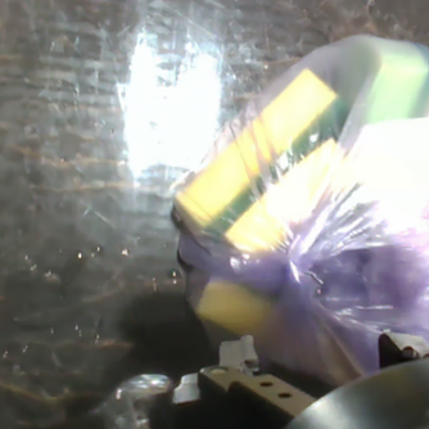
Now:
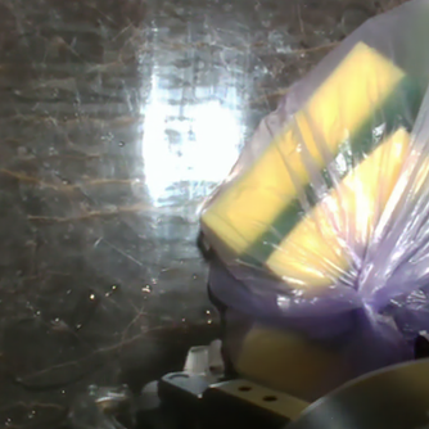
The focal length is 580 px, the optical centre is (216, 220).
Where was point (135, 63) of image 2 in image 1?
[127, 63]
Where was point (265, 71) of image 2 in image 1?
[234, 77]
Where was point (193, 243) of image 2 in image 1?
[166, 217]
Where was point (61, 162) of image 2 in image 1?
[59, 142]
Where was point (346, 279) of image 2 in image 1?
[281, 247]
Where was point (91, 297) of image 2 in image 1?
[79, 256]
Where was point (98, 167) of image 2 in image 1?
[90, 149]
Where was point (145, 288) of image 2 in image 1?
[124, 252]
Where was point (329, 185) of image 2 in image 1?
[274, 177]
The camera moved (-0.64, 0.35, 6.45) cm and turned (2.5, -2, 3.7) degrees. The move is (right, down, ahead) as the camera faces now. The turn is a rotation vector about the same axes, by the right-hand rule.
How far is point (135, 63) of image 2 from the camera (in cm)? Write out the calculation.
In image 1: (127, 63)
Lens distortion: small
With the camera's turn undone = (127, 63) rotated by (-2.5, 2, -3.7) degrees = (139, 96)
Disparity in y = 96 - 63 = 33 px
Pixels from centre = 96 - 220 = -124 px
Depth = (focal length · move down - pixels from centre · move ahead) / disparity = (580 · 0.35 - (-124) · 6.45) / 33 = (203 - (-799.8)) / 33 = 1002.8 / 33 = 30.4 cm
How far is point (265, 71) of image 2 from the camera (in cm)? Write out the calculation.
In image 1: (234, 77)
Lens distortion: small
With the camera's turn undone = (234, 77) rotated by (-2.5, 2, -3.7) degrees = (246, 102)
Disparity in y = 102 - 71 = 31 px
Pixels from centre = 102 - 220 = -118 px
Depth = (focal length · move down - pixels from centre · move ahead) / disparity = (580 · 0.35 - (-118) · 6.45) / 31 = (203 - (-761.1)) / 31 = 964.1 / 31 = 31.1 cm
